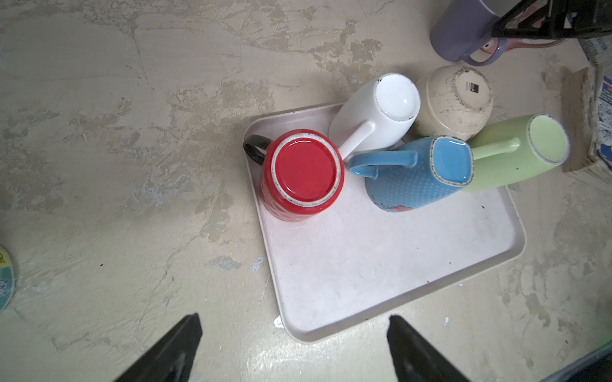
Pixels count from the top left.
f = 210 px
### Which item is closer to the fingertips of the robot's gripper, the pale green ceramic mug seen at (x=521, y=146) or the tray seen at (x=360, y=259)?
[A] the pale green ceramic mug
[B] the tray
B

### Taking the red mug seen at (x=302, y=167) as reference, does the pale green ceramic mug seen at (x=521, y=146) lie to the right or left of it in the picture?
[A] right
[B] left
A

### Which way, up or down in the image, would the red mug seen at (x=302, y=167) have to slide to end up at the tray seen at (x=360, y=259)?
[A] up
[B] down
B

